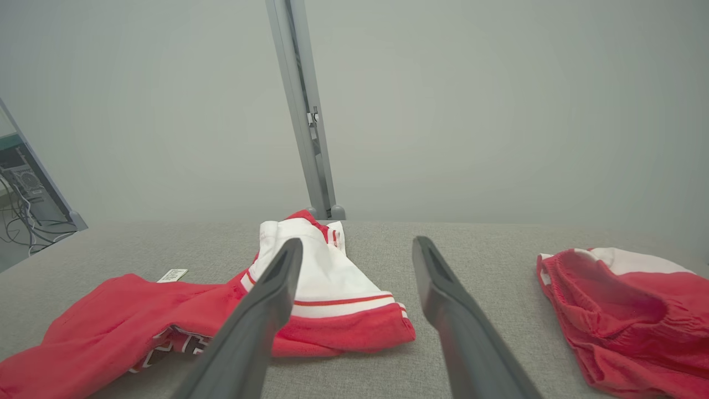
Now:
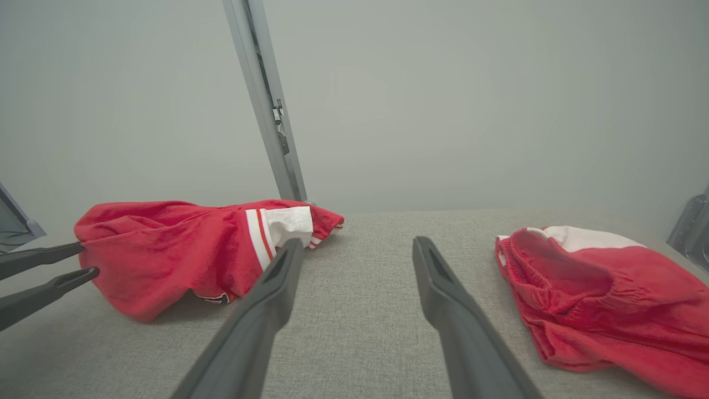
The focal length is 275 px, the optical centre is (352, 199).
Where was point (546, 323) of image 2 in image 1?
[595, 348]
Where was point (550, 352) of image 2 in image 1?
[599, 377]
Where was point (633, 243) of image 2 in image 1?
[682, 268]
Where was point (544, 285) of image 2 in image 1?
[592, 308]
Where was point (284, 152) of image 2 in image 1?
[316, 153]
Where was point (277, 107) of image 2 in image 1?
[312, 112]
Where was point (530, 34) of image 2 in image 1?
[574, 47]
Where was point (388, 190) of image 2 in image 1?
[417, 198]
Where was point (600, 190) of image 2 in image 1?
[641, 209]
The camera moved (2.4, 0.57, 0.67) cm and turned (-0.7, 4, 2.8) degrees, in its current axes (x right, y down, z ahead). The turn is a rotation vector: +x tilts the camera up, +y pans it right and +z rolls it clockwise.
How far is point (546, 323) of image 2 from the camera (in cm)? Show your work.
In image 1: (595, 348)
Lens distortion: too large to triangulate
Depth ≈ 18.2 cm
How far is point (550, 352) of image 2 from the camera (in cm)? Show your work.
In image 1: (599, 377)
Lens distortion: too large to triangulate
Depth ≈ 17.5 cm
